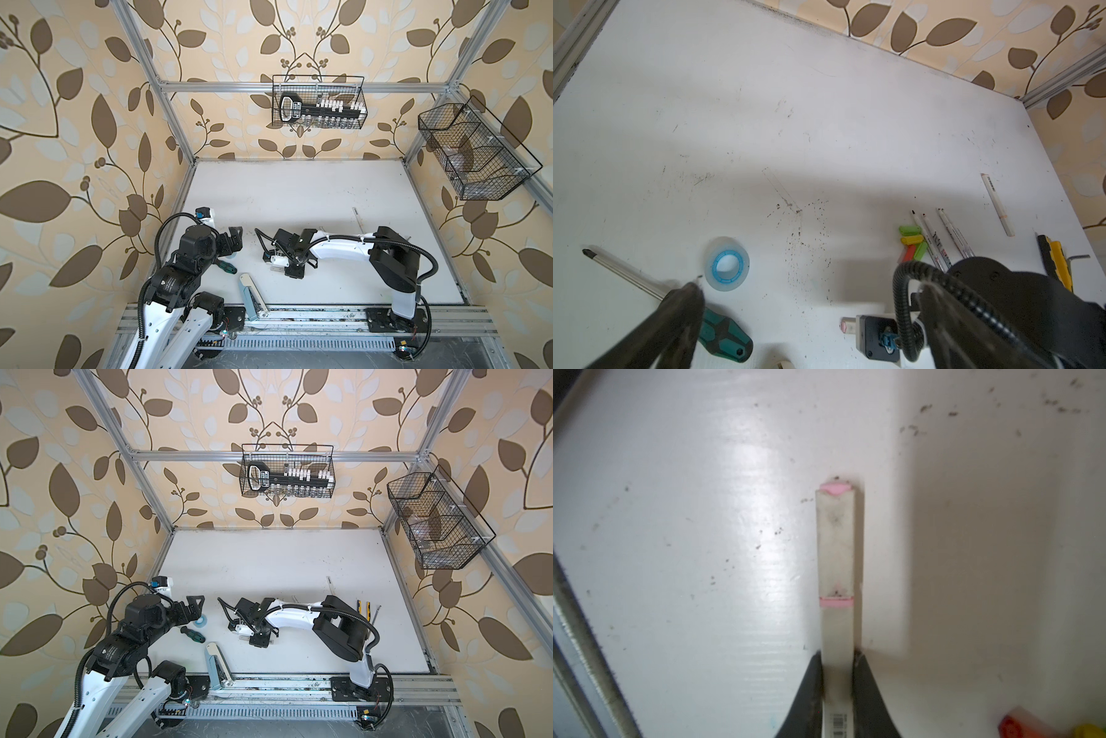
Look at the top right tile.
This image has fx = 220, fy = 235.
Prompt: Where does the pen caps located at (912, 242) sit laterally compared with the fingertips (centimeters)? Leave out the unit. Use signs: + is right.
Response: 17.4

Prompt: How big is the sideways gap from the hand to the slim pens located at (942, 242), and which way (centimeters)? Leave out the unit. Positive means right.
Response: 24.1

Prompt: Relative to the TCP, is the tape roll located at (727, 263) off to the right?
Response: no

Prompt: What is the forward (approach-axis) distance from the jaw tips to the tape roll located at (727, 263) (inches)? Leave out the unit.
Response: 5.6

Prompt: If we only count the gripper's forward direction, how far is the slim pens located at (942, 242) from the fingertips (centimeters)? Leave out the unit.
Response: 24.4

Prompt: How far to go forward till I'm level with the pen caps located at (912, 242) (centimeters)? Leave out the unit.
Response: 22.3

